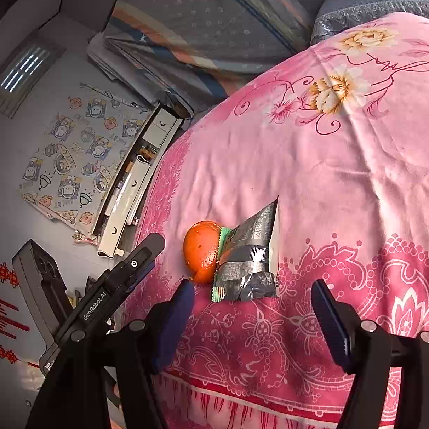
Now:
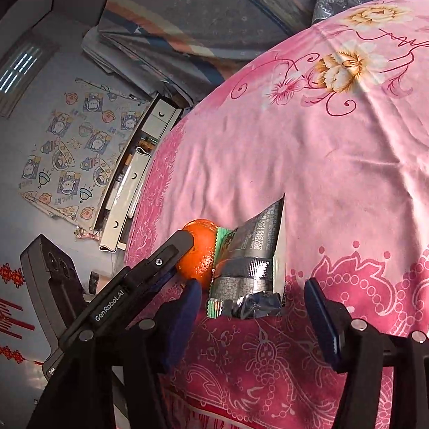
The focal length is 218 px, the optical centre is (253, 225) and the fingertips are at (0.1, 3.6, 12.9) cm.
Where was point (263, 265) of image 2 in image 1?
[261, 251]
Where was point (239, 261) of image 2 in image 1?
[241, 248]
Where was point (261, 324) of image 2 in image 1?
[258, 305]
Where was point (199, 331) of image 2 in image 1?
[203, 316]
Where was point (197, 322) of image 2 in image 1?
[201, 309]
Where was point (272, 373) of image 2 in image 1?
[268, 347]
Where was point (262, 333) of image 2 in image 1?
[259, 313]
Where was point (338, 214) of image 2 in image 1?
[321, 213]
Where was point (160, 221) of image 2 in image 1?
[168, 223]
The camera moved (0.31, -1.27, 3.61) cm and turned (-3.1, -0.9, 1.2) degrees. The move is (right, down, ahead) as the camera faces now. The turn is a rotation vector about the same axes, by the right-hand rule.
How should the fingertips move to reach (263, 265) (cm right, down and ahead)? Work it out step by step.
Same point in image 1: (261, 251)
Lens distortion: small
Corrected for the turn = (261, 251) rotated by (3.1, 0.9, -1.2) degrees = (265, 239)
Disparity in y = 239 - 265 = -26 px
Pixels from centre = 239 - 225 = 14 px
Depth = (focal length * move down - pixels from centre * move ahead) / disparity = (218 * (-1.27) - 14 * 3.61) / (-26) = (-276.86 - 50.54) / (-26) = -327.4 / (-26) = 12.6 cm
Right of the camera = (x - centre x) * depth / focal length = (263 - 253) * 12.6 / 218 = 0.6 cm
Down from the camera = (y - centre y) * depth / focal length = (265 - 225) * 12.6 / 218 = 2.3 cm
From the fingertips = (right, down, depth) - fingertips = (0.6, 2.3, 12.6) - (0.1, 3.6, 12.9) = (0.5, -1.3, -0.3) cm
Between the fingers? maybe
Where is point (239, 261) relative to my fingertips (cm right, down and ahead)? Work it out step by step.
Same point in image 1: (241, 248)
Lens distortion: small
Corrected for the turn = (241, 248) rotated by (3.1, 0.9, -1.2) degrees = (245, 236)
Disparity in y = 236 - 261 = -25 px
Pixels from centre = 236 - 225 = 11 px
Depth = (focal length * move down - pixels from centre * move ahead) / disparity = (218 * (-1.27) - 11 * 3.61) / (-25) = (-276.86 - 39.71) / (-25) = -316.57 / (-25) = 12.7 cm
Right of the camera = (x - centre x) * depth / focal length = (239 - 253) * 12.7 / 218 = -0.8 cm
Down from the camera = (y - centre y) * depth / focal length = (261 - 225) * 12.7 / 218 = 2.1 cm
From the fingertips = (right, down, depth) - fingertips = (-0.8, 2.1, 12.7) - (0.1, 3.6, 12.9) = (-0.9, -1.5, -0.2) cm
Between the fingers? maybe
